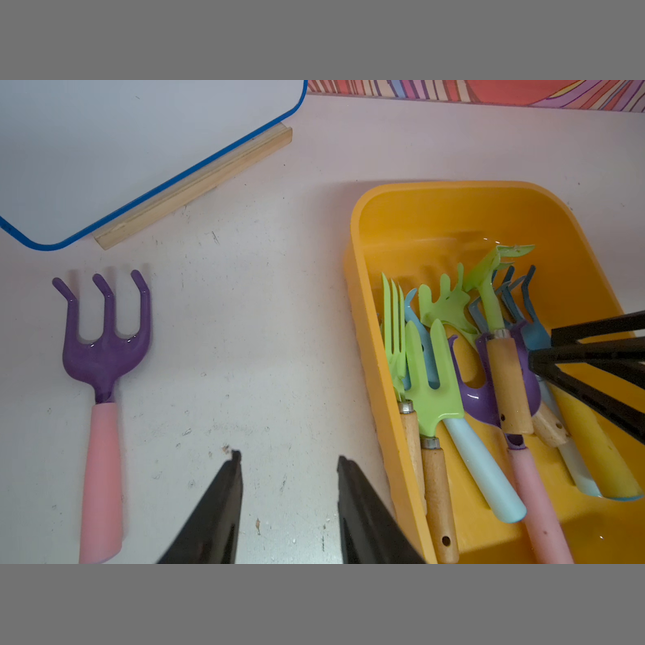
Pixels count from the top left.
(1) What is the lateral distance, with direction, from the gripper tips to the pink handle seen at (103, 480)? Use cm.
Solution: left 13.7 cm
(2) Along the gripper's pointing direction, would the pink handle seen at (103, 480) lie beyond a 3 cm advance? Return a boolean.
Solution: true
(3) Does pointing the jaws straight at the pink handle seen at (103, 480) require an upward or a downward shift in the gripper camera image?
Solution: down
